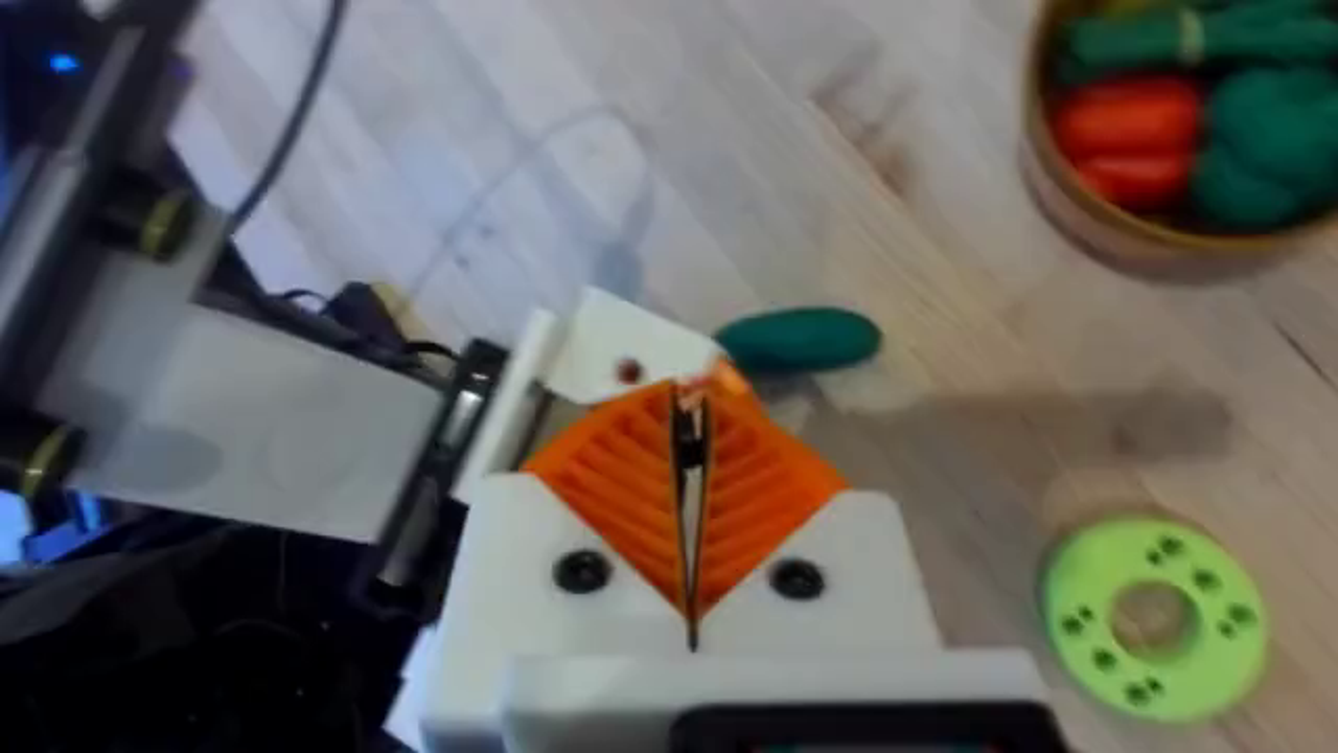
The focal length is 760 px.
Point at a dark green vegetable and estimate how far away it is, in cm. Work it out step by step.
Location: (801, 341)
Edge pixels: (793, 309), (803, 373)
Size in pixels = √((803 − 793)² + (373 − 309)²) = 65 px
Physical size ≈ 3.3 cm
Depth = focal length × physical size ÷ size in pixels = 760 × 3.3 ÷ 65 = 38.6 cm
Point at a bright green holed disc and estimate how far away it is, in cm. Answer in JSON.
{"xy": [1150, 613], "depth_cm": 36.1}
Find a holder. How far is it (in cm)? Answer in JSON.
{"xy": [607, 358], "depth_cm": 26.3}
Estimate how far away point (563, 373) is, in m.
0.26
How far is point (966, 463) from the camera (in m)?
0.39
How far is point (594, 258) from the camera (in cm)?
45.8
